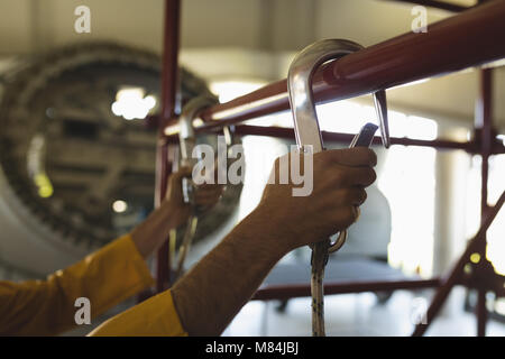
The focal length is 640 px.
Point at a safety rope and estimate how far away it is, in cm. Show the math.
Location: (318, 286)
Edges: (317, 336), (320, 241)
Span in the image = √((320 - 317)² + (336 - 241)²) = 95 px
Real span ≈ 11.0 cm
Distance from the camera = focal length · real span / span in the image = 640 · 11.0 / 95 = 74.1 cm
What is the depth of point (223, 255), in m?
0.791
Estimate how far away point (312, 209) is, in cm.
74.2
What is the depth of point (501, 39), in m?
0.607
